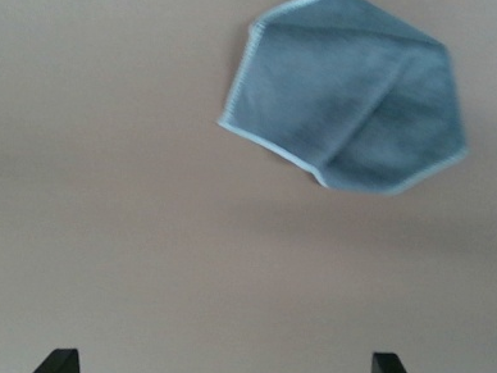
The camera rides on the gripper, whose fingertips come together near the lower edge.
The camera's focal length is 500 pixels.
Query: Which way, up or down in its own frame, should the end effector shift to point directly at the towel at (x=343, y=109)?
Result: up
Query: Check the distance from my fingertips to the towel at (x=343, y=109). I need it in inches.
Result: 11.8
